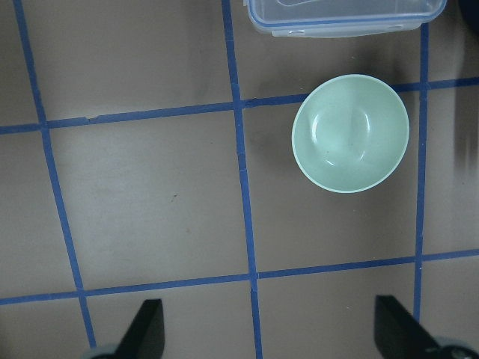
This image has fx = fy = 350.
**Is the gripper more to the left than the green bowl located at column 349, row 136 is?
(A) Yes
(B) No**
A

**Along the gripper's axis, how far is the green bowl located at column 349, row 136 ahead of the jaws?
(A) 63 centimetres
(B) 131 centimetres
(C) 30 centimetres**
C

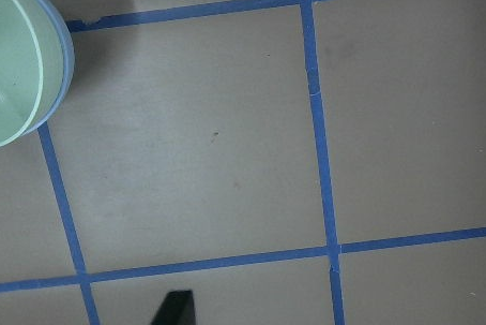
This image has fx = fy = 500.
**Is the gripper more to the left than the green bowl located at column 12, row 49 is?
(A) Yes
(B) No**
B

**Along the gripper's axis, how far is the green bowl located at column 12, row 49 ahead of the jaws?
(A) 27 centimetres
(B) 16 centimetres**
A

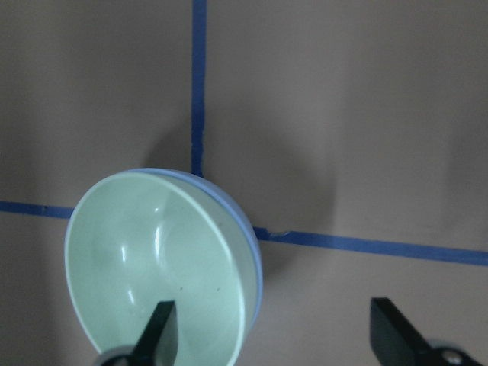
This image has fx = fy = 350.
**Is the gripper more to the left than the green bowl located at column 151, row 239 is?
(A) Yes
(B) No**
B

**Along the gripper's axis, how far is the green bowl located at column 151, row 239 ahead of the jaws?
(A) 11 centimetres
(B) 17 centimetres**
A

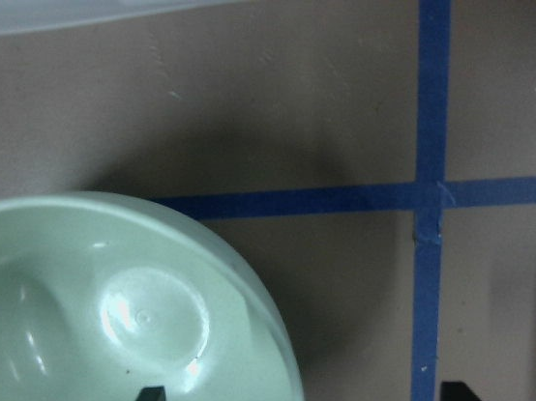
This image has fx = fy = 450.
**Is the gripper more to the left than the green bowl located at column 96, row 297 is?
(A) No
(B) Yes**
A

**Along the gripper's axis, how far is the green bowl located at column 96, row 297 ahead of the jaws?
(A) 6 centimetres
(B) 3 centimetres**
B

